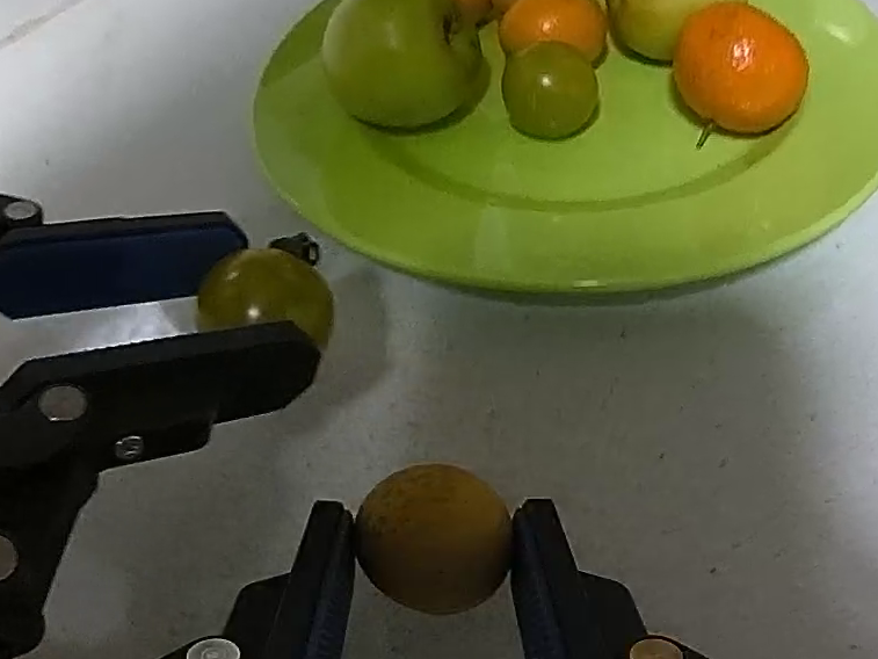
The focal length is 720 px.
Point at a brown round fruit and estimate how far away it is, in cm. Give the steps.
Position in the image: (430, 527)
Opposite edges: (356, 539), (509, 539)
Size in pixels = 509 - 356 = 153 px
Physical size ~ 2.4 cm
Depth = focal length * physical size / size in pixels = 720 * 2.4 / 153 = 11.3 cm
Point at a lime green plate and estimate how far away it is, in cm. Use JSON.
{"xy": [624, 203], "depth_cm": 18.4}
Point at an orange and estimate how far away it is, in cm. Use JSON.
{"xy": [740, 66], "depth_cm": 17.3}
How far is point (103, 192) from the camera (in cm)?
25.6
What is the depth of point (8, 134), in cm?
31.4
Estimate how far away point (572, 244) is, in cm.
17.1
